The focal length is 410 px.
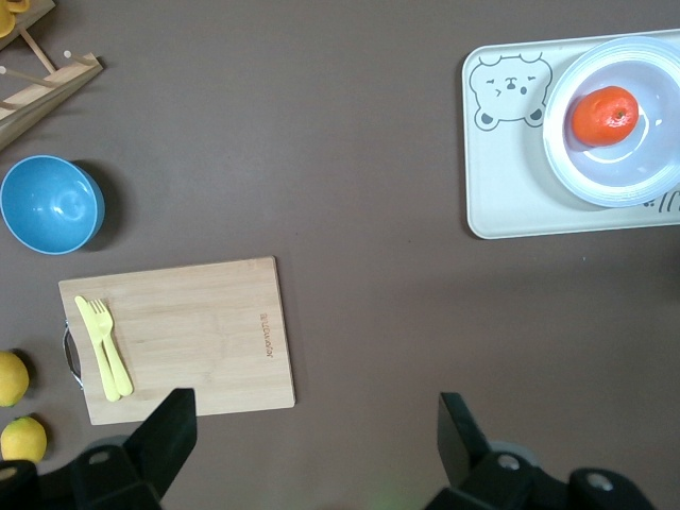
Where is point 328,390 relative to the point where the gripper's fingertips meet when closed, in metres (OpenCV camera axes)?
(-0.013, 0.145, 0.487)

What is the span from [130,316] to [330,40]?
19.65 inches

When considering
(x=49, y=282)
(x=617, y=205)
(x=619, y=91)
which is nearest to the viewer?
(x=619, y=91)

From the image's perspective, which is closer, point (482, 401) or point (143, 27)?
point (143, 27)

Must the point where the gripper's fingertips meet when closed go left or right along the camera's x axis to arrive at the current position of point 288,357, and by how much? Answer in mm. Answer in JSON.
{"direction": "left", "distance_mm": 74}

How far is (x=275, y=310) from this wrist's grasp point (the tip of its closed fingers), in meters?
0.463

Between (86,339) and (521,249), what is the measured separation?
2.215 ft

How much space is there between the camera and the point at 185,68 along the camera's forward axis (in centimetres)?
57.7

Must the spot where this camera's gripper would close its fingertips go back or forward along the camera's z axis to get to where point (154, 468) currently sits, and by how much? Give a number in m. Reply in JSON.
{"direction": "back", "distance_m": 0.046}

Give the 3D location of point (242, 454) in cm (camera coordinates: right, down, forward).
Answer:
(-16.5, 31.9, 67.0)

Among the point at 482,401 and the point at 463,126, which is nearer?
the point at 463,126

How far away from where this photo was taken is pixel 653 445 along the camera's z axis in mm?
654

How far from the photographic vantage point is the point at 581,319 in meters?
0.623

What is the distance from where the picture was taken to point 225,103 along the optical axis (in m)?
0.584

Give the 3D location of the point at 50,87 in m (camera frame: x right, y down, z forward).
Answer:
(-0.397, -0.233, 0.553)

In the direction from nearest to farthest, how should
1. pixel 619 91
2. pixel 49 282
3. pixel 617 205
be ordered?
pixel 619 91
pixel 617 205
pixel 49 282

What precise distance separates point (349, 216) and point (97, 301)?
0.402 metres

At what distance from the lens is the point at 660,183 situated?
0.590 metres

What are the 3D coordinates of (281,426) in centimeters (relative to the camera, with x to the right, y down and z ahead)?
(-10.0, 26.9, 66.1)

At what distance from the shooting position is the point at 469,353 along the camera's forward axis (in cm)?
63.7

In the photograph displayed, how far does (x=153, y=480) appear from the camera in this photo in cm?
11.7

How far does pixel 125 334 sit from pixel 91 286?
88 millimetres

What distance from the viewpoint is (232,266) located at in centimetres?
60.8

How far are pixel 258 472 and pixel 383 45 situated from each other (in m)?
0.686

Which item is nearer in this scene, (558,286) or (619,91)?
(619,91)

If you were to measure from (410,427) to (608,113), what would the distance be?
534 millimetres

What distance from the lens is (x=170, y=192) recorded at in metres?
0.606
